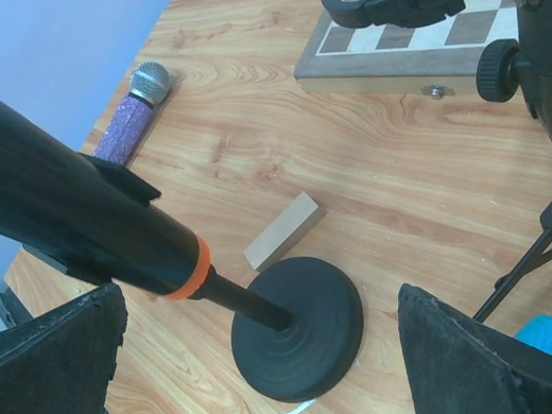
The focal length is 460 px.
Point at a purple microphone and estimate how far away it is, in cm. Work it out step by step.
Location: (149, 81)
Opposite edges: (119, 106), (150, 121)
Apparent span = sqrt((150 - 119)^2 + (121 - 106)^2) = 34 px
Actual span: about 4.2 cm
Depth = focal length * actual span / apparent span = 460 * 4.2 / 34 = 56.8 cm
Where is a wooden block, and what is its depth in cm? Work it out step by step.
Location: (296, 221)
Opposite edges: (251, 265), (314, 202)
Apparent span = sqrt((314 - 251)^2 + (265 - 202)^2) = 89 px
Actual span: about 7.5 cm
Depth = focal length * actual span / apparent span = 460 * 7.5 / 89 = 38.8 cm
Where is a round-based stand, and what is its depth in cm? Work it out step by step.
Location: (293, 362)
Opposite edges: (269, 396), (327, 264)
Apparent span = sqrt((327 - 269)^2 + (396 - 264)^2) = 144 px
Actual span: about 10.5 cm
Depth = focal length * actual span / apparent span = 460 * 10.5 / 144 = 33.5 cm
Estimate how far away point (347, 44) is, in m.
0.410
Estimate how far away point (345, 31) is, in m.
0.419
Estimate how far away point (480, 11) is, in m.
0.339
